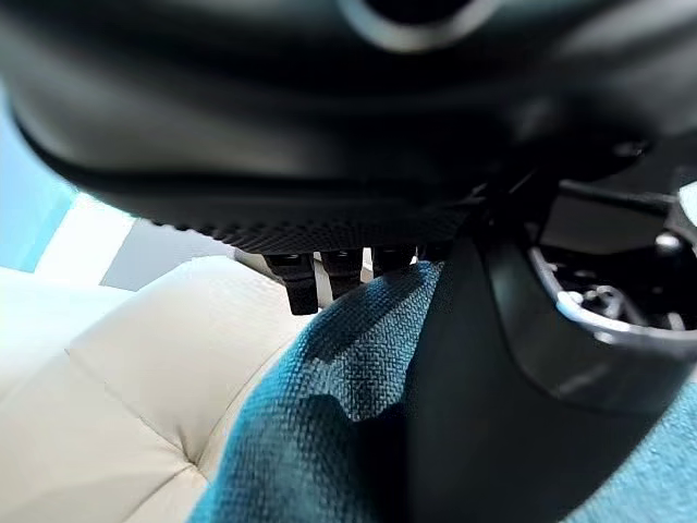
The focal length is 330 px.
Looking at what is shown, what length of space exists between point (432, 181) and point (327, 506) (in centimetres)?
6.6

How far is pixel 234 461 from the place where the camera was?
0.237 ft

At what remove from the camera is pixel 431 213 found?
0.243ft

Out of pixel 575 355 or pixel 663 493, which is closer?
pixel 575 355

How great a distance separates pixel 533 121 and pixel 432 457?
6.6 centimetres

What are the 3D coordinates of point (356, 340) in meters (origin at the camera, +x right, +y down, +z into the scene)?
(-0.002, 0.017, 0.087)

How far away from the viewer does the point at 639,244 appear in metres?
0.055

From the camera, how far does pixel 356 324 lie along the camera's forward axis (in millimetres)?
89

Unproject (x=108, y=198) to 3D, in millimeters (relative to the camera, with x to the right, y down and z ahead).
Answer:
(-52, -15, 66)

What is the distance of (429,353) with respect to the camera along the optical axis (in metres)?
0.072

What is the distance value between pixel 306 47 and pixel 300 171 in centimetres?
2.1

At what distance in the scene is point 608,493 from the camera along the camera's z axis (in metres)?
0.087

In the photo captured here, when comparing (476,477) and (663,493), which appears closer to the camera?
(476,477)

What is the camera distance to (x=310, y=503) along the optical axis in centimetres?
6.5

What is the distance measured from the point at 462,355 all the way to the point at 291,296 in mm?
88

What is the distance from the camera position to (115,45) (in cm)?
4.3

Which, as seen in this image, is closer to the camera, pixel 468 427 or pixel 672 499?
pixel 468 427

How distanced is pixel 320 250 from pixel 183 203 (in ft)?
0.121

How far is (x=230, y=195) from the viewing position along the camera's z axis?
65 mm

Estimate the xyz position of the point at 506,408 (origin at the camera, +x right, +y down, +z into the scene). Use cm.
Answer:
(2.4, 2.3, 5.6)

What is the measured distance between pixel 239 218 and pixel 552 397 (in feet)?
0.224
